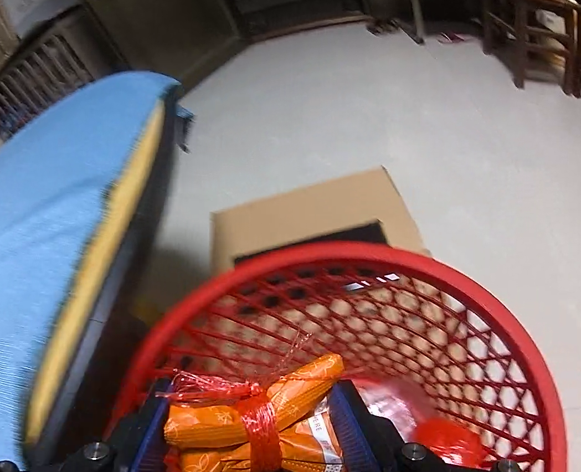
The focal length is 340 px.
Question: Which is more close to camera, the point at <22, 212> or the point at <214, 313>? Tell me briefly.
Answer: Going with the point at <214, 313>.

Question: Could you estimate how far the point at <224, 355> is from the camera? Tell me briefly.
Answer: Roughly 20.9 centimetres.

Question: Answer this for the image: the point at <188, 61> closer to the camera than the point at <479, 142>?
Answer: No.

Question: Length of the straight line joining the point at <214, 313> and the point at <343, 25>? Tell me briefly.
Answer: They're about 250.0 centimetres apart.

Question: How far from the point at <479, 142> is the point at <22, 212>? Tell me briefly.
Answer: ~125.4 centimetres

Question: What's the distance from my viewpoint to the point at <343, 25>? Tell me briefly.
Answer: 209.0 centimetres, roughly.

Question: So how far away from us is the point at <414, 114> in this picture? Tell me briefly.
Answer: I'd say 121.8 centimetres.

